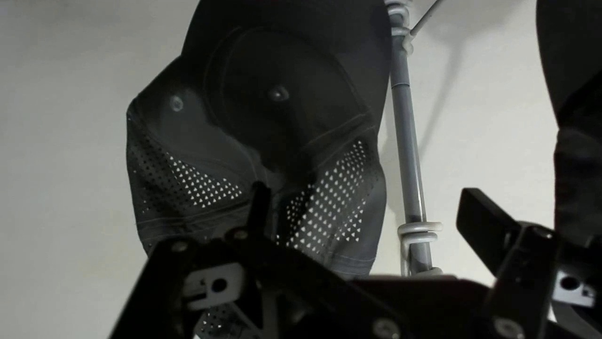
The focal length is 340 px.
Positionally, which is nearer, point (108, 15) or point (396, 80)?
point (396, 80)

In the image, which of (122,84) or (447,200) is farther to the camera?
(122,84)

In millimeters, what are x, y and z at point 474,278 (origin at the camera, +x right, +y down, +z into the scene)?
(286, 180, 578)

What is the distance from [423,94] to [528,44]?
0.21m

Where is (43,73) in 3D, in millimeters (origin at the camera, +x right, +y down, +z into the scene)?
(-675, -251, 897)

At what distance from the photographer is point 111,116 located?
0.82 metres

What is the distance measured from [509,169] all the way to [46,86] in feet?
3.54

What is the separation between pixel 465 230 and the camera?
6.07 inches

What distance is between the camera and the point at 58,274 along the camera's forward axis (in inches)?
29.56

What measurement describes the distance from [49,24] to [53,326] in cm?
76.5

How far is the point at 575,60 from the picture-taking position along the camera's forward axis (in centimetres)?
19.5

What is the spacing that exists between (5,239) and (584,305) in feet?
3.44

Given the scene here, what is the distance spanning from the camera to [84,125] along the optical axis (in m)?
0.83

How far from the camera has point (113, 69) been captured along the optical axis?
85.5 centimetres

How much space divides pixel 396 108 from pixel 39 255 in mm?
825

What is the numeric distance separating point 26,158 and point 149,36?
42.5cm

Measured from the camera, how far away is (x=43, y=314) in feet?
2.41

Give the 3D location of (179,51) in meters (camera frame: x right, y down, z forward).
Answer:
(-0.295, -0.284, 0.826)

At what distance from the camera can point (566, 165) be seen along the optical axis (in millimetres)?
199

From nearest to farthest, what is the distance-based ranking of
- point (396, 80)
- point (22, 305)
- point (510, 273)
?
point (510, 273) → point (396, 80) → point (22, 305)

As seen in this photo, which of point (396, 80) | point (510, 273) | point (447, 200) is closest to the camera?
point (510, 273)

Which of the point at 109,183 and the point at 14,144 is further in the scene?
the point at 14,144

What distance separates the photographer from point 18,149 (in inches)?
33.80
